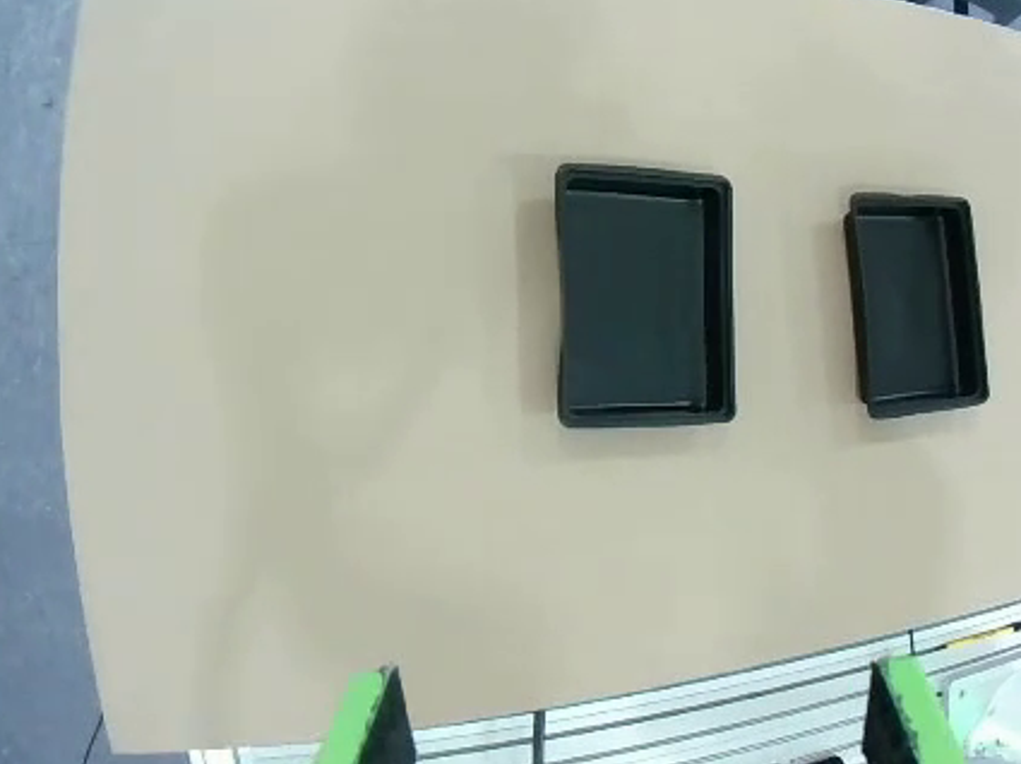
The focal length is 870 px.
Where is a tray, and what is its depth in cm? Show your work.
Location: (645, 236)
Endpoints: (643, 168), (646, 425)
Size in pixels = √((646 - 643)² + (425 - 168)²) = 257 px
Actual size ≈ 19.1 cm
Distance from the camera = focal length × actual size / size in pixels = 870 × 19.1 / 257 = 64.7 cm
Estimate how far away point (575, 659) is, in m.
0.646
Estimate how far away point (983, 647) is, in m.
0.974
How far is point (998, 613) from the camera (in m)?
0.978
